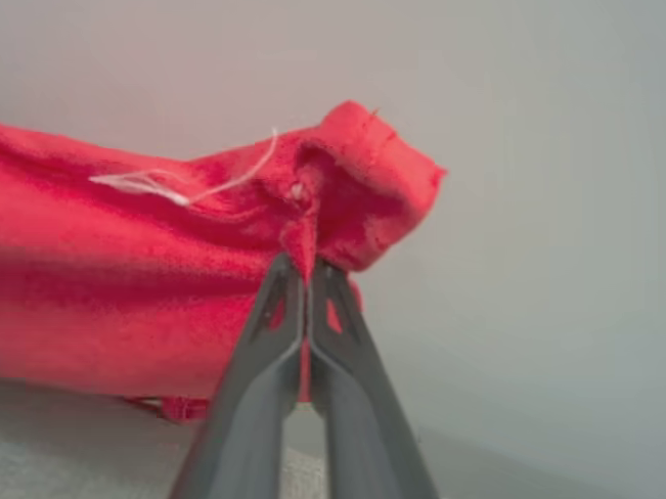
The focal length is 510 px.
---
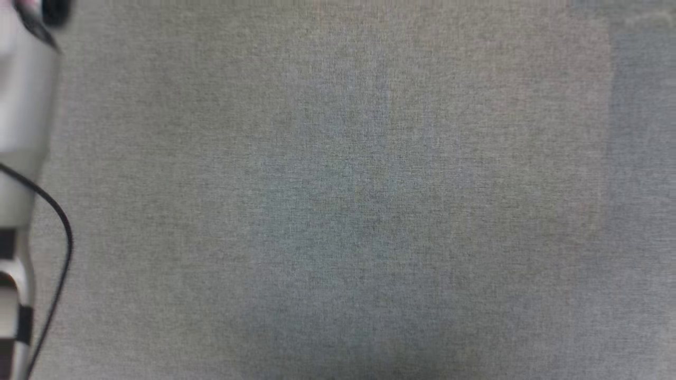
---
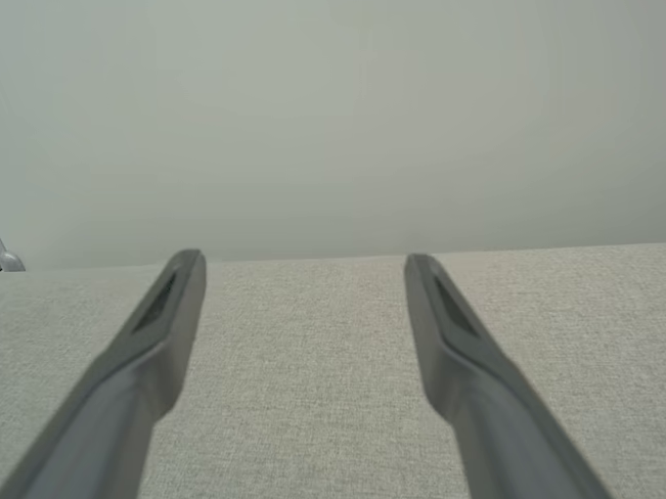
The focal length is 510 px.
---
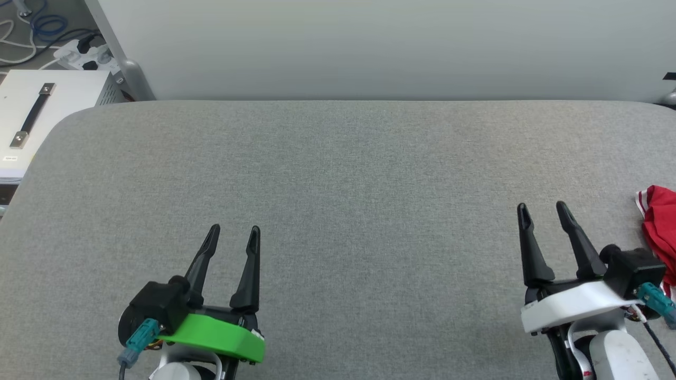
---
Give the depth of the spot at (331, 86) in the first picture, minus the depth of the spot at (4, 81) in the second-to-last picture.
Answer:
-395 millimeters.
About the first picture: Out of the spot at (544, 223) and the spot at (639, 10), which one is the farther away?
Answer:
The spot at (544, 223).
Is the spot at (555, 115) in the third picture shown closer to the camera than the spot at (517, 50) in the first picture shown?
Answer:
No.
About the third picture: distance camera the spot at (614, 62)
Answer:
~515 millimeters.
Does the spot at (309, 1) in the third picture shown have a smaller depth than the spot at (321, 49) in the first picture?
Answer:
No.
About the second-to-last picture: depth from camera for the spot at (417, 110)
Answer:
~578 millimeters.
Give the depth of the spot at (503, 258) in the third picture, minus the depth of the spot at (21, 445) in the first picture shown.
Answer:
244 millimeters.
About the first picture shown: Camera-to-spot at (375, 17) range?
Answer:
~244 millimeters.
